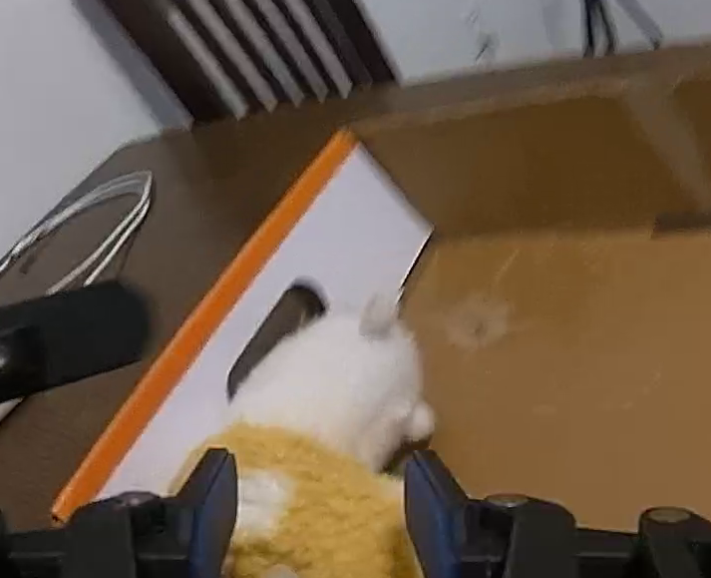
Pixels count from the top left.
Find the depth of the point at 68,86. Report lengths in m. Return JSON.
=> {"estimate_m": 0.744}
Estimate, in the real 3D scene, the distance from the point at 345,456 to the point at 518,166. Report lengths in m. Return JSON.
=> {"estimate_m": 0.166}
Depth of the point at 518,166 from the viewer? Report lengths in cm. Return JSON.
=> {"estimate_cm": 32.4}
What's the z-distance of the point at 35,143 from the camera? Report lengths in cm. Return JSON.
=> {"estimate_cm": 71.5}
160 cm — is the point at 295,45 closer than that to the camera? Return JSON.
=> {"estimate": true}
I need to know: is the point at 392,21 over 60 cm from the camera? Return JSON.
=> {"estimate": true}
